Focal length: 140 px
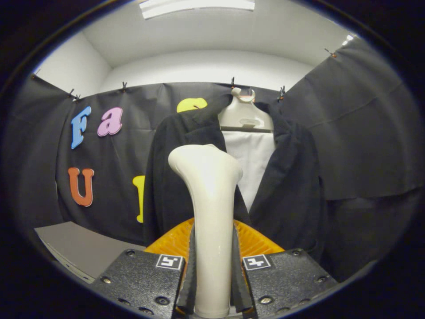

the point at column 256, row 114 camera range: 12.8 inches
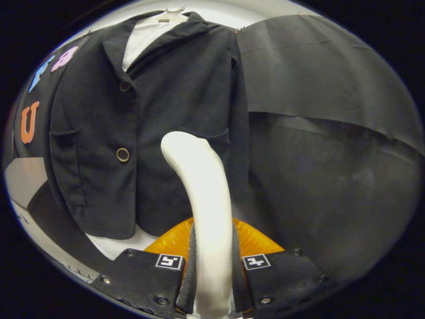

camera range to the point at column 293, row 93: 13.5 inches
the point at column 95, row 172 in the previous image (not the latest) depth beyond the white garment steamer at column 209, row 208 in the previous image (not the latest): 21.3 inches
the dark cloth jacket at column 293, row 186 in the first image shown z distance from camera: 9.8 inches
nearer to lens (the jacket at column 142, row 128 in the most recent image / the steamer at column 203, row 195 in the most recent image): the steamer
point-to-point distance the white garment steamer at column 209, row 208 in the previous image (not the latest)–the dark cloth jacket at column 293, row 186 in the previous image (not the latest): 8.4 inches
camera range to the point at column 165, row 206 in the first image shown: 9.3 inches
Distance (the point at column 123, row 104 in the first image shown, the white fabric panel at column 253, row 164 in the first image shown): 36.2 inches
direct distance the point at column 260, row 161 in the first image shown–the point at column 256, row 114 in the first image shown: 5.6 inches
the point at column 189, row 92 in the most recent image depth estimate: 7.3 inches
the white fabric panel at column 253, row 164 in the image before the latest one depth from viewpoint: 10.8 inches
